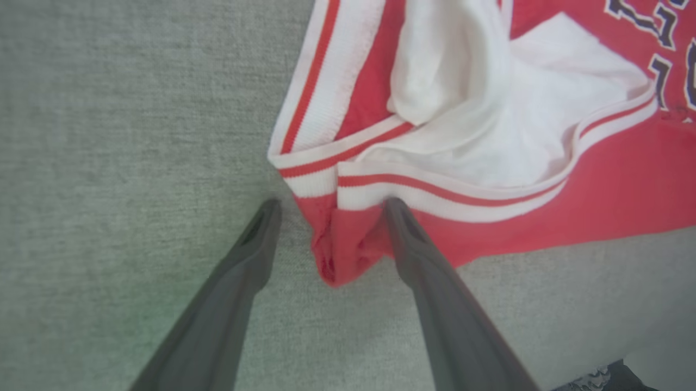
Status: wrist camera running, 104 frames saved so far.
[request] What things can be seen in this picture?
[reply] A red and white striped-trim garment, two dark gripper fingers and a grey surface are in view, with a small dark object at the bottom edge.
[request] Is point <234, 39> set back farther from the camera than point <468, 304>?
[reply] Yes
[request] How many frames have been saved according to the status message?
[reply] 104 frames
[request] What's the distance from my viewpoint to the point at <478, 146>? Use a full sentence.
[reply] The depth of the point at <478, 146> is 99 mm.
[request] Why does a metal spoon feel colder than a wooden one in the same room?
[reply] Metal conducts heat away from your hand faster than wood does.
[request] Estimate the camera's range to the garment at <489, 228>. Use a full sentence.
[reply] The distance from the camera to the garment at <489, 228> is 114 mm.
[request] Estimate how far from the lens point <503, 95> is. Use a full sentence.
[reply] From the viewpoint of this photo, point <503, 95> is 92 mm away.
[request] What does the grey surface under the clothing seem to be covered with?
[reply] It seems to be covered with a woven fabric.
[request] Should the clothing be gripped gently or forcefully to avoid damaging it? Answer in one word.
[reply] Gently
